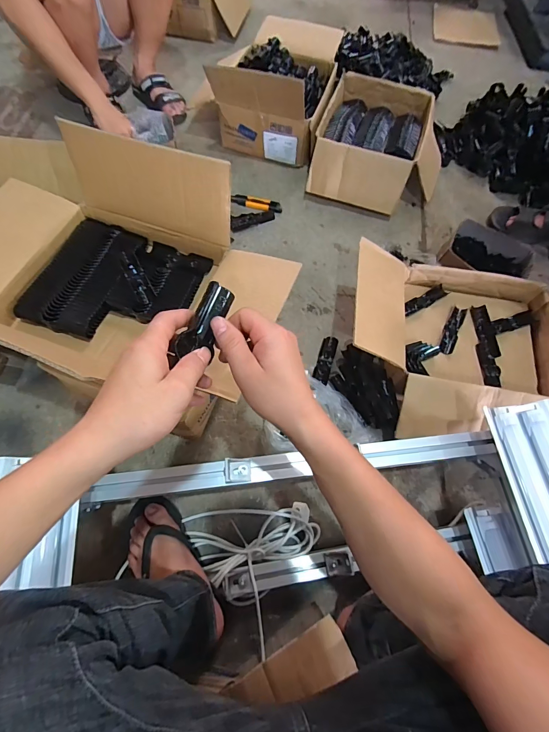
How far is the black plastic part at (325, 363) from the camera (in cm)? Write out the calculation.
Opposite edges: (333, 336), (319, 381)
Physical size ≈ 10.9 cm
Size in the image = √((333 - 319)² + (381 - 336)²) = 47 px
Focal length ≈ 350 px
Distance from the camera = focal length × physical size / size in the image = 350 × 10.9 / 47 = 81.2 cm
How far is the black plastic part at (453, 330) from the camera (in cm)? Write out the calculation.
Opposite edges: (459, 308), (443, 354)
Physical size ≈ 10.8 cm
Size in the image = √((459 - 443)² + (354 - 308)²) = 49 px
Distance from the camera = focal length × physical size / size in the image = 350 × 10.8 / 49 = 77.1 cm
